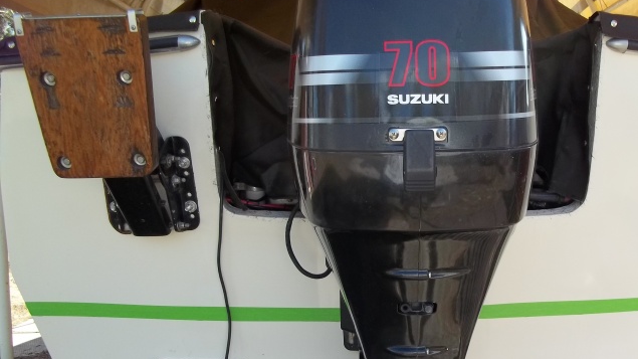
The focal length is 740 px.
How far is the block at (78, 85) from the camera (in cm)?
155.1
